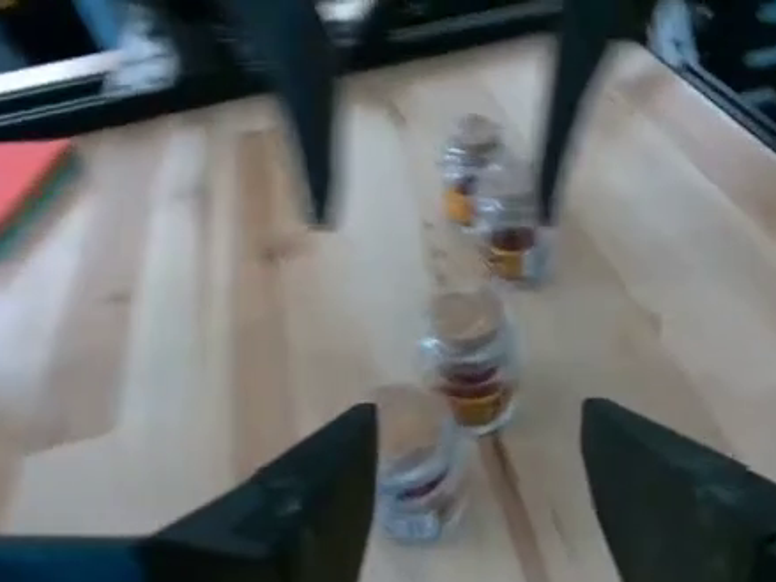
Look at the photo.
Hooking the wooden board at <186, 326> and towing it rightward across the picture would take it which way, toward the centre or away from the centre?
(a) toward the centre
(b) away from the centre
a
Suppose the arm on whichever side of the frame is closer handles the wooden board at <186, 326>. Is that the right-side arm?
(a) no
(b) yes
a
